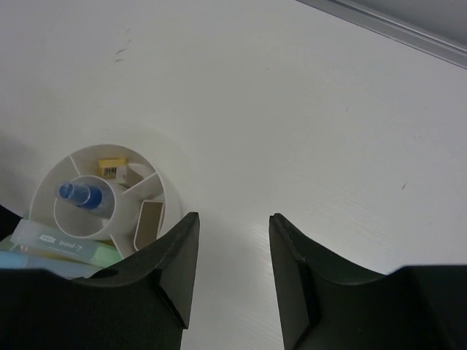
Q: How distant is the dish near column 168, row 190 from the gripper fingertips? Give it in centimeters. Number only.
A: 18.4
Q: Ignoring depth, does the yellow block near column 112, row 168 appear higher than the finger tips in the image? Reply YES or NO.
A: YES
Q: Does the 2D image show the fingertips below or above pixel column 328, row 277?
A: above
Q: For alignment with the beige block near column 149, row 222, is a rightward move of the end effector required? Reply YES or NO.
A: NO
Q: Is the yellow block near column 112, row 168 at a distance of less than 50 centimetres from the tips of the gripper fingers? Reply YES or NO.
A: YES
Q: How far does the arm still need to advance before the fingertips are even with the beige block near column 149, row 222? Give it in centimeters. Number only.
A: 9.3
